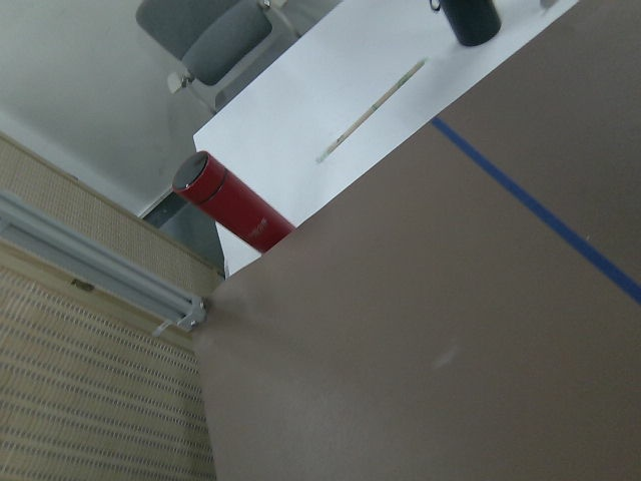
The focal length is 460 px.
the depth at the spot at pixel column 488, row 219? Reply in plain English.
Seen from the camera, the spot at pixel column 488, row 219 lies at a depth of 454 millimeters.
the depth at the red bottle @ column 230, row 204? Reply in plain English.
Seen from the camera, the red bottle @ column 230, row 204 lies at a depth of 557 millimeters.
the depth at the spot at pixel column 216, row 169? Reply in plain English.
Seen from the camera, the spot at pixel column 216, row 169 lies at a depth of 553 millimeters.
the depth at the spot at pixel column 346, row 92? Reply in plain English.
Seen from the camera, the spot at pixel column 346, row 92 lies at a depth of 929 millimeters.
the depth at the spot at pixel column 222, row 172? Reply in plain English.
Seen from the camera, the spot at pixel column 222, row 172 lies at a depth of 559 millimeters.
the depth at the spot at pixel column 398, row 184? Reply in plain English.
Seen from the camera, the spot at pixel column 398, row 184 lies at a depth of 556 millimeters.
